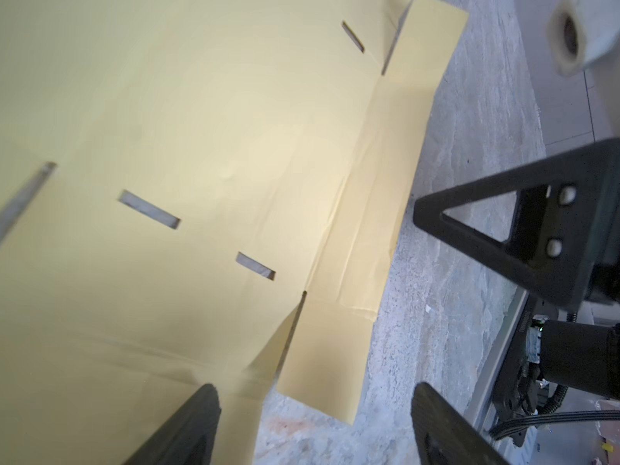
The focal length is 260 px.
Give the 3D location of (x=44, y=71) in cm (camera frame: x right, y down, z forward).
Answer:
(-8.3, -4.7, 8.6)

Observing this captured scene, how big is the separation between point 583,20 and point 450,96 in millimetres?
122

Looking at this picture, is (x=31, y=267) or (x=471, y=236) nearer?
(x=31, y=267)

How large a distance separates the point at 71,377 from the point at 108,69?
97 mm

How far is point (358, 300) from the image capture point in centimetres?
14.3

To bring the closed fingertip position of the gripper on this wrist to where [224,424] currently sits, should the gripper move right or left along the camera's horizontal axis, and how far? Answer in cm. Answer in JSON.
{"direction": "left", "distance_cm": 3.5}

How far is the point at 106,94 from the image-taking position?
94 millimetres

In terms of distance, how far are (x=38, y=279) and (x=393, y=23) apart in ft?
0.772

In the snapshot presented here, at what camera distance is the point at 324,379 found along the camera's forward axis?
128mm

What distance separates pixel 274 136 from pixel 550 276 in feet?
0.461

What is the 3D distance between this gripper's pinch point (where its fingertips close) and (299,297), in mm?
46

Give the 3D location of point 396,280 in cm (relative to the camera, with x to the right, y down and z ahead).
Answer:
(5.9, 3.1, 17.5)

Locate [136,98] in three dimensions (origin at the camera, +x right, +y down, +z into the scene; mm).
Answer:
(-63, -46, 99)

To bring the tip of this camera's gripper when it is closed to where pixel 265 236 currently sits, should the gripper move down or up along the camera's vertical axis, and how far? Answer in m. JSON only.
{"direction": "up", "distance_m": 0.054}

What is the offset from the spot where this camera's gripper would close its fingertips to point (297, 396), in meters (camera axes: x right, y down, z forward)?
(-0.007, 0.017, 0.029)

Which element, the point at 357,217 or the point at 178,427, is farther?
the point at 357,217

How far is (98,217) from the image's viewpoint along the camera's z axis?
3.51 inches

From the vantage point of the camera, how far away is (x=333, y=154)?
0.149 m

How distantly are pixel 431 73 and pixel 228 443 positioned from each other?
0.223m

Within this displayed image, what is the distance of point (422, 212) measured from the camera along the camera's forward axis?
0.151m

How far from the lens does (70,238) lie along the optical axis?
8.5cm

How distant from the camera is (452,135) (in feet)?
0.775

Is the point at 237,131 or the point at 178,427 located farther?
the point at 237,131

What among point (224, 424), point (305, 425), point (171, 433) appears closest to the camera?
point (171, 433)

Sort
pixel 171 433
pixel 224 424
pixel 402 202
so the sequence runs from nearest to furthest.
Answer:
1. pixel 171 433
2. pixel 224 424
3. pixel 402 202

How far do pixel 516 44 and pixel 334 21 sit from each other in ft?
1.145

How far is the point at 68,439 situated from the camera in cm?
7.9
